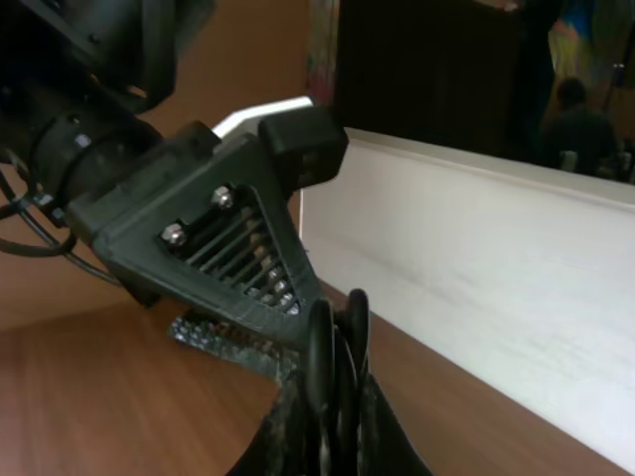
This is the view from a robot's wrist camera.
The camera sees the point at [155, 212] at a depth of 14.3cm.
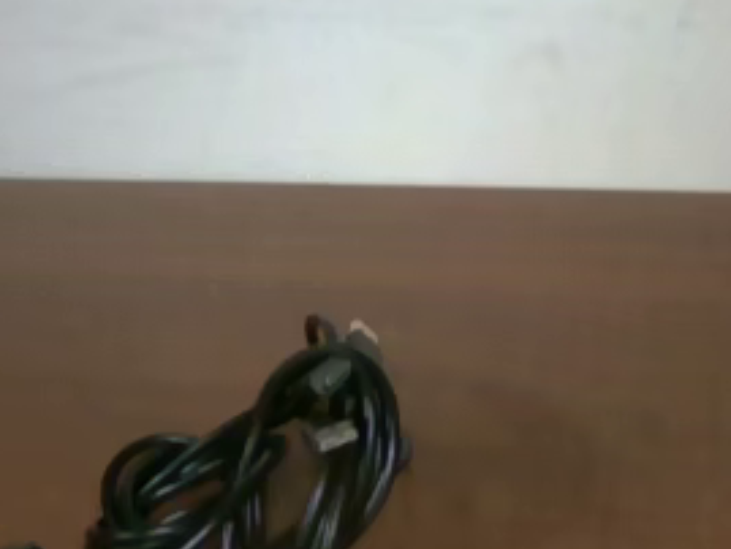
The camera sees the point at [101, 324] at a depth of 52.8cm.
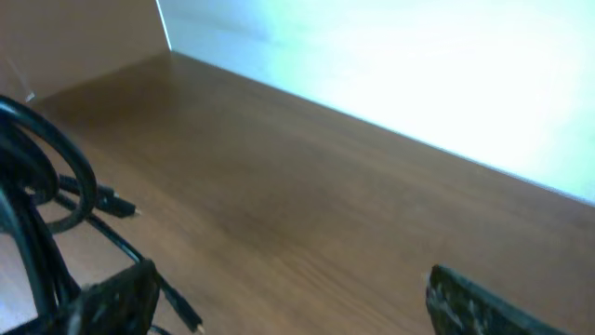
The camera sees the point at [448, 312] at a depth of 8.3cm.
